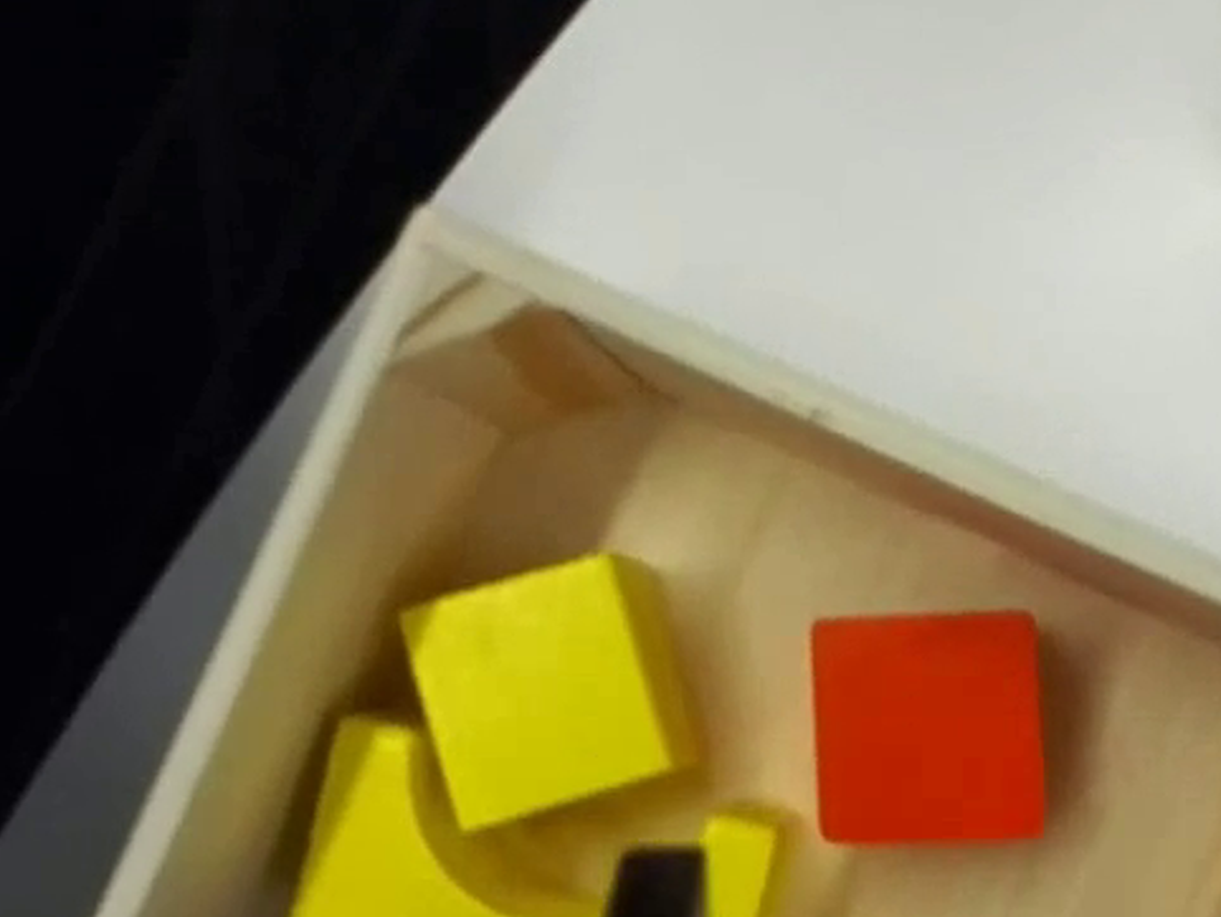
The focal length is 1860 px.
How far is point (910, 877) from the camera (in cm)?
26.6
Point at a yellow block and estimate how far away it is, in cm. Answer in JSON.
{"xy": [543, 649], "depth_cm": 23.7}
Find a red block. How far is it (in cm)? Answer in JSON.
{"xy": [925, 680], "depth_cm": 23.6}
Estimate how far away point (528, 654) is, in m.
0.237
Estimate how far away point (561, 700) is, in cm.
23.7
